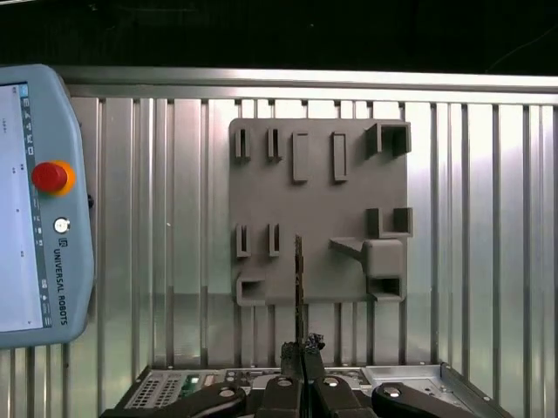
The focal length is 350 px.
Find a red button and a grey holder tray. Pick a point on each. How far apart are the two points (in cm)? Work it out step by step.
Red button: at (49, 178), depth ≈ 33.8 cm
Grey holder tray: at (324, 180), depth ≈ 40.6 cm
Offset in the image plane ≈ 28.1 cm
Depth offset = 40.6 - 33.8 = 6.8 cm
Straight-line distance = √(offset in the image plane² + depth offset²) = √(28.1² + 6.8²) = 28.9 cm
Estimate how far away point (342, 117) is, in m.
0.41
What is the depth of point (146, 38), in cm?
118.9
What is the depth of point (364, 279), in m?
0.41
